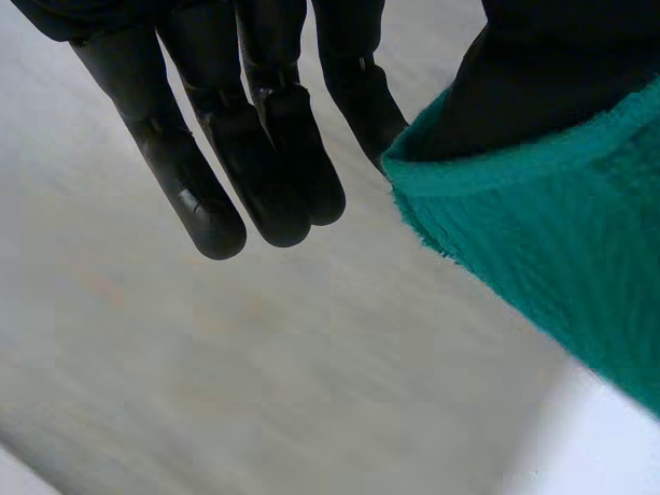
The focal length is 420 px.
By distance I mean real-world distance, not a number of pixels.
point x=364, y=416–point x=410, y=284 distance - 19.3 centimeters
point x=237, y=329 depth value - 56.8 centimeters
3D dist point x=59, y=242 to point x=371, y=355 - 44.8 centimeters
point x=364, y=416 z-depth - 56.6 centimeters
